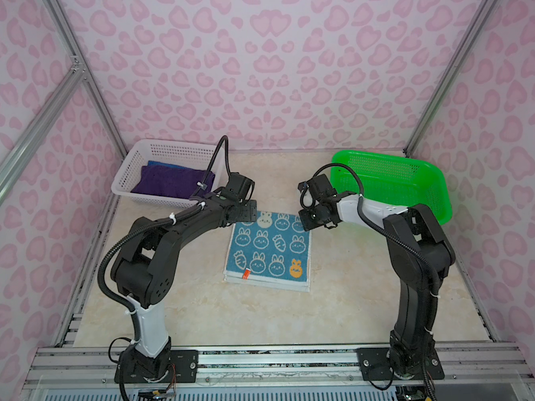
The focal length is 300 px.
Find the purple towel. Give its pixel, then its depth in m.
(155, 180), 1.084 m
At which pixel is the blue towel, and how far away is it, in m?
(150, 162), 1.168 m
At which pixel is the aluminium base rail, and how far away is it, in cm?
(44, 366), 76.7 cm
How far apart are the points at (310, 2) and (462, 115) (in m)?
0.610
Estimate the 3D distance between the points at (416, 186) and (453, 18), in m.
0.546
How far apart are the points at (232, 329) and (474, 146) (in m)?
0.907
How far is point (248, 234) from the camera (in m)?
0.978
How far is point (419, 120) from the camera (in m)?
1.149
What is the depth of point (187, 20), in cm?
88.5
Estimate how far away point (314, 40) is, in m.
0.927
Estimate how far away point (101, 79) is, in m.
1.008
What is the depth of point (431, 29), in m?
0.895
